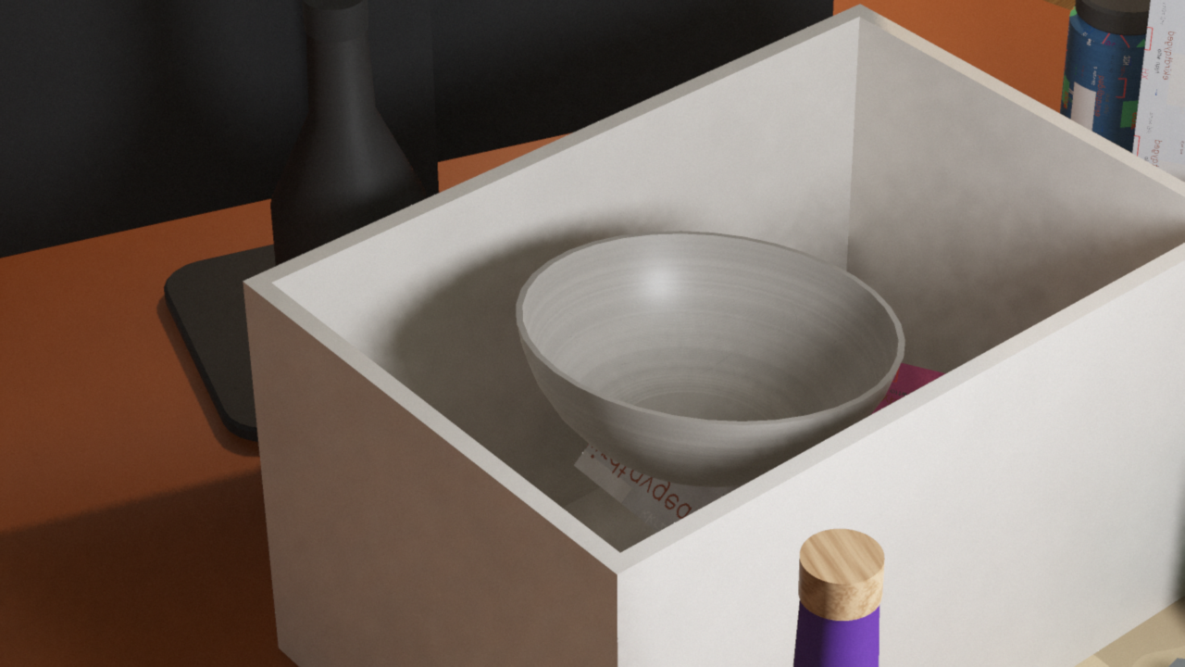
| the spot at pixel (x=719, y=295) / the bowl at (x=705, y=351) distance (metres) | 0.03 |
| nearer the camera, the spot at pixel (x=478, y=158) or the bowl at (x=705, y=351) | bowl at (x=705, y=351) |
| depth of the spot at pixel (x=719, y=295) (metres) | 1.38 |
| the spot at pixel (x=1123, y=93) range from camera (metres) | 1.66 |
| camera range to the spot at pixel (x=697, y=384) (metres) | 1.37 |
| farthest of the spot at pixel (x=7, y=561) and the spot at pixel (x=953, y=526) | spot at pixel (x=7, y=561) |
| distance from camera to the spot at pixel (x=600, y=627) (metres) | 1.17 |
